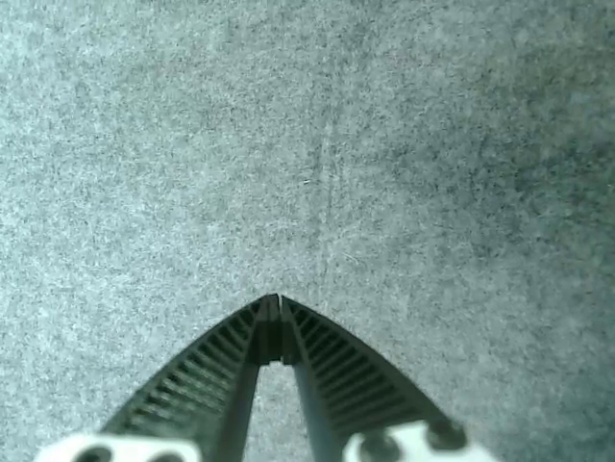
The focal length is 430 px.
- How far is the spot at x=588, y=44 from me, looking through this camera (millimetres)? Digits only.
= 201
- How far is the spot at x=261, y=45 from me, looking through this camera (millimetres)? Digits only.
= 239
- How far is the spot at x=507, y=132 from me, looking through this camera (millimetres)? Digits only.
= 212
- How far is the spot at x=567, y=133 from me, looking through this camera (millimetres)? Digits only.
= 206
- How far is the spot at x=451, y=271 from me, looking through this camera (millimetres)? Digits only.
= 222
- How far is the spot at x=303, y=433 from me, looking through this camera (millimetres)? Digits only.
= 244
